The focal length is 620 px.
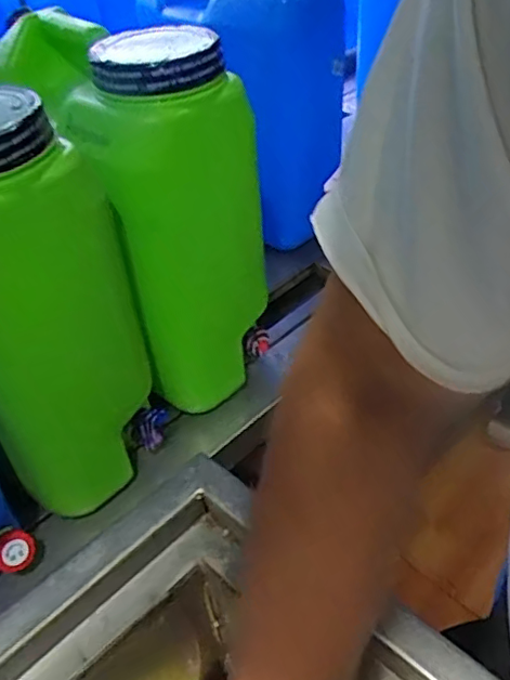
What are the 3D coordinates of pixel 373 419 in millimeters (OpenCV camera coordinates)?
(58, 39, 297)

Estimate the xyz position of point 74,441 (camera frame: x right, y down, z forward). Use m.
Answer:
(-0.200, 0.113, 0.691)

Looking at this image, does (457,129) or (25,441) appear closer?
(457,129)

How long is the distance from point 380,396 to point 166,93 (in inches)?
15.74

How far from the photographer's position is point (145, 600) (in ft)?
1.339

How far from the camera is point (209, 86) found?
1.957 ft

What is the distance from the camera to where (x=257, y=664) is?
0.969ft

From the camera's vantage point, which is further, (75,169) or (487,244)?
(75,169)

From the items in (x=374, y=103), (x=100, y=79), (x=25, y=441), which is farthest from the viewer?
(x=25, y=441)

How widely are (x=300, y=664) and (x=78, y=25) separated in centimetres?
64.8

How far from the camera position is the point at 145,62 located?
1.846 ft

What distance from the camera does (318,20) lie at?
946 millimetres

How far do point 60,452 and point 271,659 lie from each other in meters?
0.451

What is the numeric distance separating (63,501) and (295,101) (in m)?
0.668

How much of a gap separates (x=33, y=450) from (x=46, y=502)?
2.71 inches

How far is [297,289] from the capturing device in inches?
41.94

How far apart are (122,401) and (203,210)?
0.230 meters

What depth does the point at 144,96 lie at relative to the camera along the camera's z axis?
575 millimetres

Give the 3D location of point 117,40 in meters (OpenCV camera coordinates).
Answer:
(-0.131, -0.285, 0.606)

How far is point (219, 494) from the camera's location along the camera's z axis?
16.74 inches

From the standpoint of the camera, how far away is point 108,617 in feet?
1.314

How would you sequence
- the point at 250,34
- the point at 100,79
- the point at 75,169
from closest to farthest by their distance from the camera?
the point at 75,169 < the point at 100,79 < the point at 250,34
